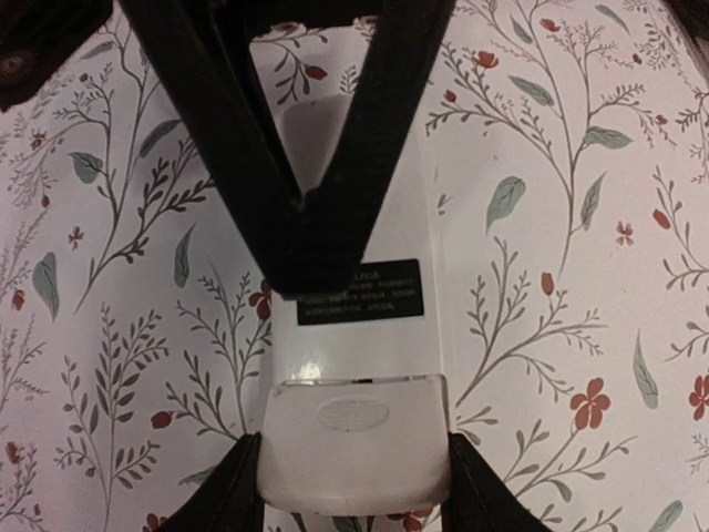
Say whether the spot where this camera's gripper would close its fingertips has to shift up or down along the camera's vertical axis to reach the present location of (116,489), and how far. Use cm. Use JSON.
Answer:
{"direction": "down", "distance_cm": 3.9}

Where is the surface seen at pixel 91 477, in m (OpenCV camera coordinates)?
(-0.108, 0.090, 0.114)

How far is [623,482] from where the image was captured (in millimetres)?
101

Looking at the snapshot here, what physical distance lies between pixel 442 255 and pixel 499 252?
0.069 feet

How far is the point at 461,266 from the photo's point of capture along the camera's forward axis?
128 millimetres

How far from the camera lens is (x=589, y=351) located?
11.6cm

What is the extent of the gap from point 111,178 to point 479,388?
17.7 centimetres

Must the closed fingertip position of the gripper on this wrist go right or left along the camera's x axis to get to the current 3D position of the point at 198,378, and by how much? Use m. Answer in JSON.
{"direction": "left", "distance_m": 0.055}

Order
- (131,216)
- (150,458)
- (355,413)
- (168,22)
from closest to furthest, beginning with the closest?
(168,22) → (355,413) → (150,458) → (131,216)

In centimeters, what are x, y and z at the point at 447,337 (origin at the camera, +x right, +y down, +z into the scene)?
(3.2, 2.6, 12.2)

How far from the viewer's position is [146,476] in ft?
0.373

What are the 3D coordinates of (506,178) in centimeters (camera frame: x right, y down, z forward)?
(6.0, -3.1, 13.6)

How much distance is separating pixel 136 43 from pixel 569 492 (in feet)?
1.005

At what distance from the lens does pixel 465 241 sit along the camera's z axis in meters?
0.130

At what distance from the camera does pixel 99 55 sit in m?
0.178

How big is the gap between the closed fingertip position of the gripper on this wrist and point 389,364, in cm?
2.8

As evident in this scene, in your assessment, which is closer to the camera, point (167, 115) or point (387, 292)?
point (387, 292)

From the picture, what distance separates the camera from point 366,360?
0.104 m

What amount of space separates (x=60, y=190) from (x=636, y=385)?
273 mm

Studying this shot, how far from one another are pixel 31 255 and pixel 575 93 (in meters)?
0.277

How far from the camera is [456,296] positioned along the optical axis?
0.125m

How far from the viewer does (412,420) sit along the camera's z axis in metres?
0.091

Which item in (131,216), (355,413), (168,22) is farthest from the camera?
(131,216)

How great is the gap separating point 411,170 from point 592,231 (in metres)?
0.077

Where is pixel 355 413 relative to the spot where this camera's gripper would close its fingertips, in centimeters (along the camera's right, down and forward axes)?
(0.1, -1.2, 0.2)

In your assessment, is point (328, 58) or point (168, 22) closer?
point (168, 22)

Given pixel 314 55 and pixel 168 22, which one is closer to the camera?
pixel 168 22
